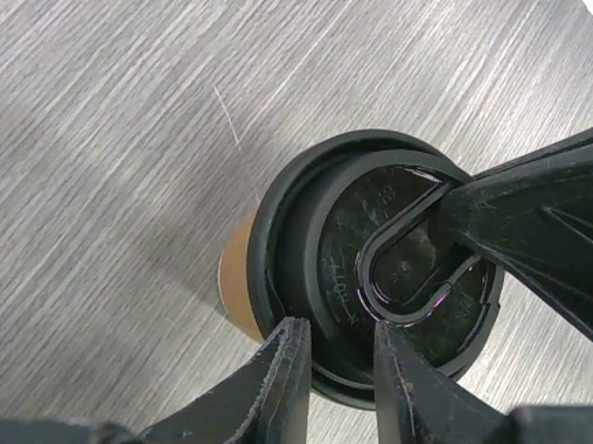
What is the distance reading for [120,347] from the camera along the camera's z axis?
227 mm

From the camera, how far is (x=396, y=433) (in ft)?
0.25

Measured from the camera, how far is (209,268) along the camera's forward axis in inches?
9.61

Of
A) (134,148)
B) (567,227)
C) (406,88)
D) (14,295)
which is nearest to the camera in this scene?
(567,227)

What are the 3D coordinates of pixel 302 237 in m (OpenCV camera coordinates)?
(0.002, 0.004, 0.149)

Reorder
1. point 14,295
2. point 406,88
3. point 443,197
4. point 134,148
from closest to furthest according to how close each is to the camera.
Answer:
point 443,197
point 14,295
point 134,148
point 406,88

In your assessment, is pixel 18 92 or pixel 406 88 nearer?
pixel 18 92

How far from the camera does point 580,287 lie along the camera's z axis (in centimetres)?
13.7

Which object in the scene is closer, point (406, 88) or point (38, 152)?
point (38, 152)

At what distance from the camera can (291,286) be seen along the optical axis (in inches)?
5.89

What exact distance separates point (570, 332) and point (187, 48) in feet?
0.92

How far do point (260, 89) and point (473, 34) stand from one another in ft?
0.46

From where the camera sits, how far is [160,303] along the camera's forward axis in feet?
0.77

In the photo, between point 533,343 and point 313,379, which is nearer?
point 313,379

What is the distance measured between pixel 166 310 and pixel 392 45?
0.593ft

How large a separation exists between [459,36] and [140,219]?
208 millimetres

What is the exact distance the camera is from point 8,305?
0.21m

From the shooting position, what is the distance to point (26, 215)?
0.22 meters

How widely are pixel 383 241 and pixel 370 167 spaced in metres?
0.02

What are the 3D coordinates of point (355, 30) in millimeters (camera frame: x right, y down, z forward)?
(31, -99, 285)

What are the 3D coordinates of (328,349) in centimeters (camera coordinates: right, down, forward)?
(0.9, 3.5, 14.7)

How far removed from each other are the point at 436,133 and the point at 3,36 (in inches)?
8.12

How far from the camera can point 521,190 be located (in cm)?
13.7
